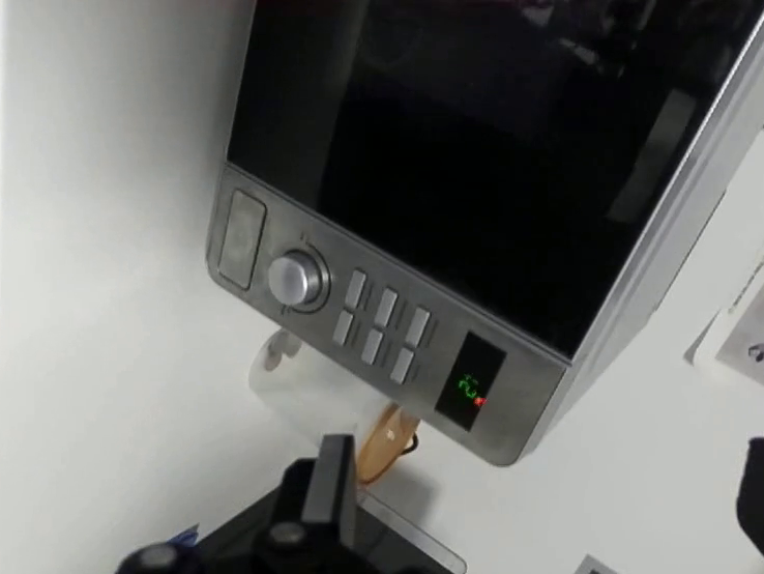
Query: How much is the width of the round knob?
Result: 32 mm or so.
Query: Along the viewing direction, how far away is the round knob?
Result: 412 mm or so.
